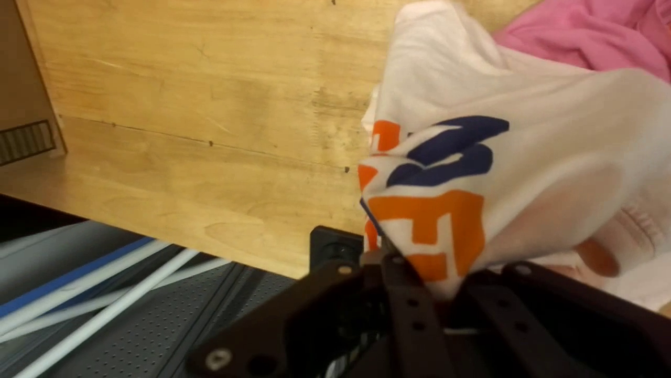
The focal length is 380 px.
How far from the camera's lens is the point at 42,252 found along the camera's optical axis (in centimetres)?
111.1

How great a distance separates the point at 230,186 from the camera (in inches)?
17.14

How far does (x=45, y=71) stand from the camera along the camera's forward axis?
463mm

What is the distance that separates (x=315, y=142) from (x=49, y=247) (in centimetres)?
113.6

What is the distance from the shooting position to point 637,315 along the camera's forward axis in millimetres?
99

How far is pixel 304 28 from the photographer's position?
33.1cm

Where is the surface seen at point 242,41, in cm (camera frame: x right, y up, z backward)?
(-8.7, 13.9, -35.7)

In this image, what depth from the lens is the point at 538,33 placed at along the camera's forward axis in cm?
25.8

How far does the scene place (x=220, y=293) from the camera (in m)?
1.064

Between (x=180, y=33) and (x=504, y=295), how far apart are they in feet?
1.266

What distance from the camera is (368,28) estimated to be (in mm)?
312

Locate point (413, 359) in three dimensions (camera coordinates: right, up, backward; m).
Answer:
(0.015, -0.033, -0.076)

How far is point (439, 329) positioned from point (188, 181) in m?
0.420

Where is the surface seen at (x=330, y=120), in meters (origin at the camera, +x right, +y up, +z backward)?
(-0.006, 0.066, -0.358)

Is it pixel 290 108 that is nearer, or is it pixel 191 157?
pixel 290 108

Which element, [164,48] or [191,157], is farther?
[191,157]

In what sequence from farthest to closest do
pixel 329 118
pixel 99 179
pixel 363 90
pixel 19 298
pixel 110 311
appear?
pixel 19 298 > pixel 110 311 > pixel 99 179 > pixel 329 118 > pixel 363 90

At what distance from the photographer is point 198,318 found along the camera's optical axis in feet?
3.294

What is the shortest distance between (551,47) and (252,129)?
0.268m

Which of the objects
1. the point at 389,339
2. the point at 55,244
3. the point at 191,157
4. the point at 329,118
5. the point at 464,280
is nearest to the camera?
the point at 389,339

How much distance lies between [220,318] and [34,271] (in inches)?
21.94

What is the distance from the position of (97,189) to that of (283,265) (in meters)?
0.282

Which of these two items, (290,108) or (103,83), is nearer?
(290,108)
